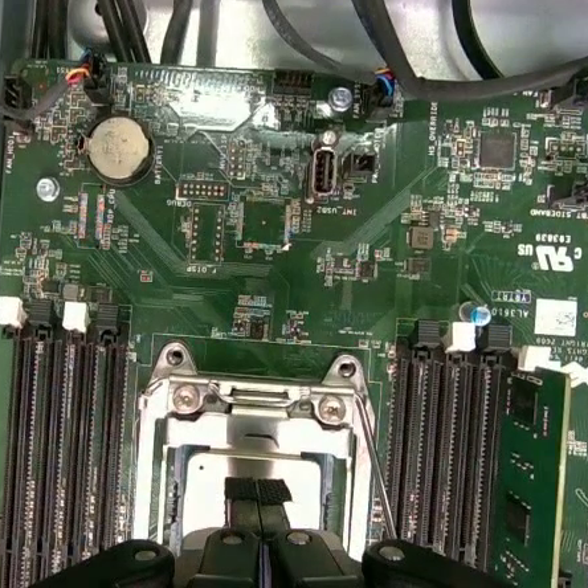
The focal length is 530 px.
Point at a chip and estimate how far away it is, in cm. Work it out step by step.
Pixel: (497, 145)
Endpoints: (497, 133), (497, 168)
Span in the image = 168 − 133 = 35 px
Real span ≈ 1.2 cm
Distance = focal length × real span / span in the image = 530 × 1.2 / 35 = 18.2 cm
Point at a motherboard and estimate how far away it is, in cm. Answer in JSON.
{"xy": [278, 260], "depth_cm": 17.2}
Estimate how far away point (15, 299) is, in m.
0.157
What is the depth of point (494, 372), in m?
0.162
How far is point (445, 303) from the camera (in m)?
0.170
